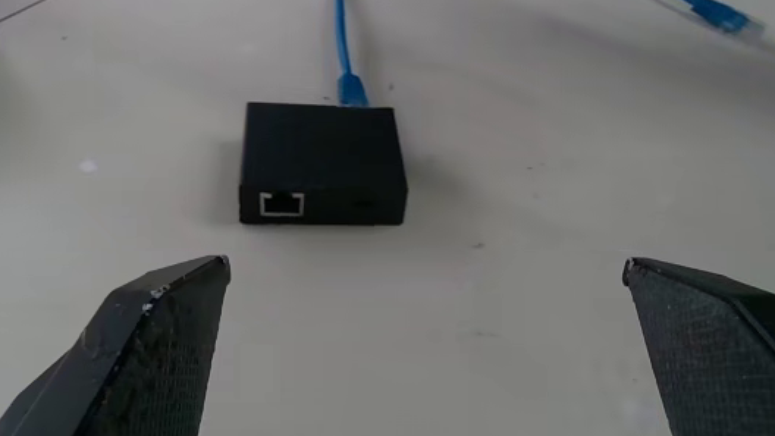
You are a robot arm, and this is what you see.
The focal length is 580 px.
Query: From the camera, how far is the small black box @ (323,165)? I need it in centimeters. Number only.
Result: 18.1
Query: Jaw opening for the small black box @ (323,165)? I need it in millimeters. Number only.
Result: 50
